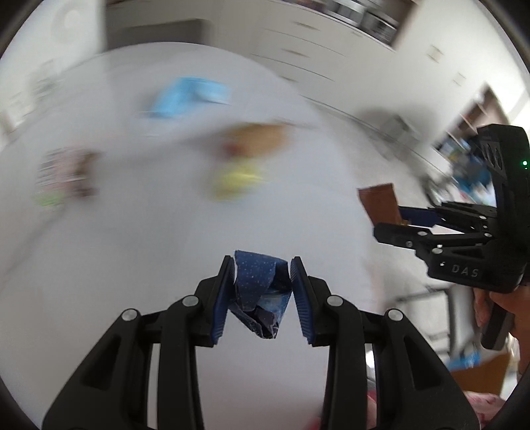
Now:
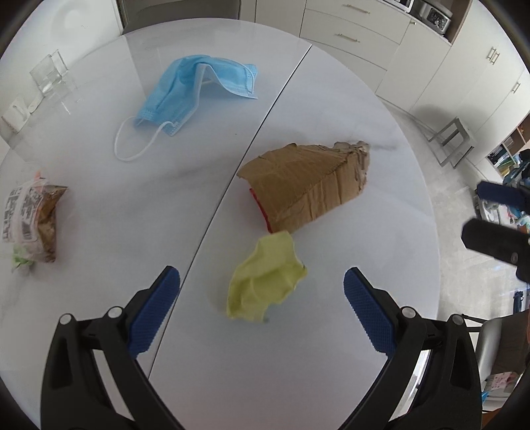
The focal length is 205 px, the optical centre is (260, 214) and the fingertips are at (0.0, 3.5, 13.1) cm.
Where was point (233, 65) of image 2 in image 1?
[215, 84]
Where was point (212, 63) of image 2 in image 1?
[200, 81]
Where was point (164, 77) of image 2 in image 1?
[167, 88]
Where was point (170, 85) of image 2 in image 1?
[173, 94]
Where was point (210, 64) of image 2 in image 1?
[199, 82]
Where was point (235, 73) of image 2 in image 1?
[217, 89]
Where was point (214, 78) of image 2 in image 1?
[203, 91]
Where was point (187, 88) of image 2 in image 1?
[184, 95]
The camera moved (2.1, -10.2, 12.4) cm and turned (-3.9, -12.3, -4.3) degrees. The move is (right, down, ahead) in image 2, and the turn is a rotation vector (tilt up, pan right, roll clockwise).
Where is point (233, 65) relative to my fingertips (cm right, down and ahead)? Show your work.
In image 1: (215, 84)
Lens distortion: too large to triangulate
Estimated depth ≈ 17.6 cm
Right of the camera ≈ -2.9 cm
Down from the camera ≈ -16.1 cm
Offset = (right, down, depth) - fingertips = (-2.9, -16.1, 17.6) - (0.0, 3.5, 13.1) = (-2.9, -19.6, 4.5) cm
Is that point where the fingertips would close? no
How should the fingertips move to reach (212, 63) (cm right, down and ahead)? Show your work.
In image 1: (200, 81)
Lens distortion: too large to triangulate
Estimated depth ≈ 15.8 cm
Right of the camera ≈ -4.8 cm
Down from the camera ≈ -15.1 cm
Offset = (right, down, depth) - fingertips = (-4.8, -15.1, 15.8) - (0.0, 3.5, 13.1) = (-4.8, -18.6, 2.7) cm
Is that point where the fingertips would close? no
